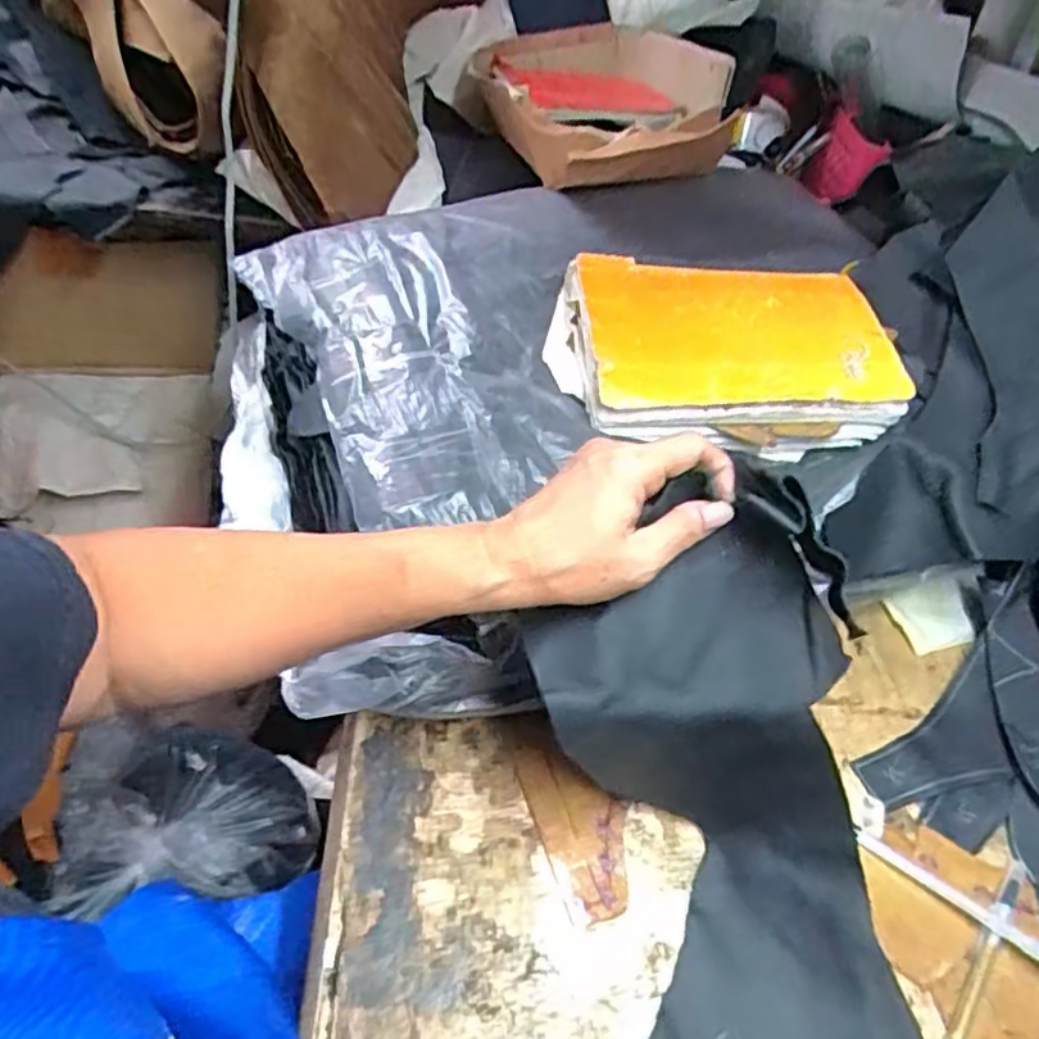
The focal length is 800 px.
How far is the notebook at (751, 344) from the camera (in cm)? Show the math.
Endpoints: (542, 355), (915, 386)
Real size ≈ 25.3 cm
Apparent size = √((915 − 542)² + (386 − 355)²) = 374 px
Depth = focal length × real size / apparent size = 800 × 25.3 / 374 = 54.1 cm
